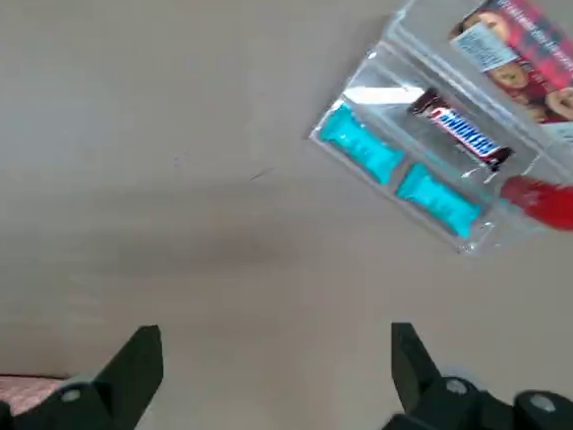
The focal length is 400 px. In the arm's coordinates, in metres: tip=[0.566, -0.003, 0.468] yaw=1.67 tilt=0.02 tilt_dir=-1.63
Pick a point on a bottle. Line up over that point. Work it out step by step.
Bottle: pixel (566, 208)
Spot straight below the gripper: (304, 189)
Gap right in the picture ~ 0.277 m
Gap up in the picture ~ 0.003 m
Picture right, in the arm's axes = (cos(yaw), sin(yaw)) = (cos(1.67), sin(1.67)) = (-0.099, 0.995)
Picture up, in the arm's axes = (-sin(yaw), cos(yaw)) = (-0.995, -0.099)
Move = gap right * picture right + gap up * picture up = 0.277 * (-0.099, 0.995) + 0.003 * (-0.995, -0.099) = (-0.030, 0.275) m
Target = tip + move = (0.566, -0.003) + (-0.030, 0.275) = (0.536, 0.272) m
Length of the move = sqrt((-0.030)**2 + 0.275**2) = 0.277 m
Lined up to begin with (within 0.02 m)? 0.277 >= 0.02, so no
